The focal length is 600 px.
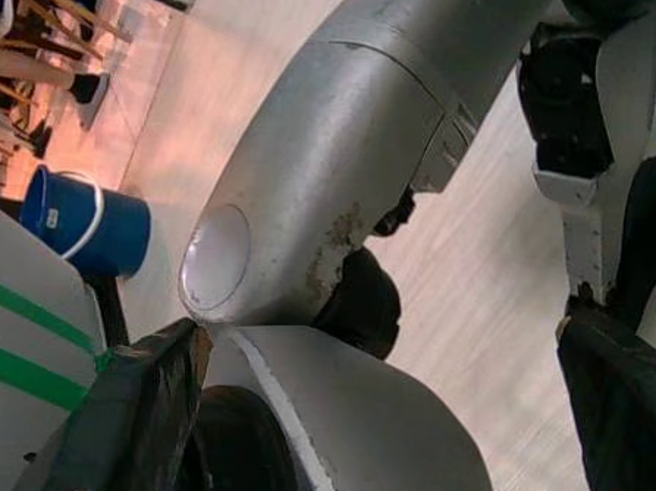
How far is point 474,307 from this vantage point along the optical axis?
0.704 m

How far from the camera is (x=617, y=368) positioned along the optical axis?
85 mm

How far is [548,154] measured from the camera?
0.406 meters

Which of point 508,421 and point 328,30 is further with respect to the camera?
point 508,421

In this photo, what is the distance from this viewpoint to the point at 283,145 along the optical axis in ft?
0.746

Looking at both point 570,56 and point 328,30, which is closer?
point 328,30

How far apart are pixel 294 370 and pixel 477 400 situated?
1.799ft

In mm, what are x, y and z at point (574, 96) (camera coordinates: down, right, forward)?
(-90, 149, 364)

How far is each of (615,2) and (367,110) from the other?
0.178 meters

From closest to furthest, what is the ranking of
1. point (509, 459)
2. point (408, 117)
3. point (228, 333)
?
point (228, 333) → point (408, 117) → point (509, 459)

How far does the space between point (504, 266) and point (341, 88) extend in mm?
507

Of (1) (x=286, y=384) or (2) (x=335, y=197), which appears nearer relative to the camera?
(1) (x=286, y=384)

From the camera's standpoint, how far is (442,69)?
0.808ft

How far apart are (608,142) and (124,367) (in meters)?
0.363

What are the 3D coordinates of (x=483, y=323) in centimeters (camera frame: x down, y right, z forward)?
(9.1, 18.1, 69.0)

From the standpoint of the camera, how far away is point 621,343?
9.0 centimetres

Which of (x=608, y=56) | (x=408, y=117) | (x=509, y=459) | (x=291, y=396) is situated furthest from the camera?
(x=509, y=459)

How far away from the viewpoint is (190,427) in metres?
0.106

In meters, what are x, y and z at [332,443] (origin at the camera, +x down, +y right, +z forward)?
(0.049, 0.001, 0.146)

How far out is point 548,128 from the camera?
39.0cm

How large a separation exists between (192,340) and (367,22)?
0.176 metres

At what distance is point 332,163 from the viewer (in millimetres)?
218
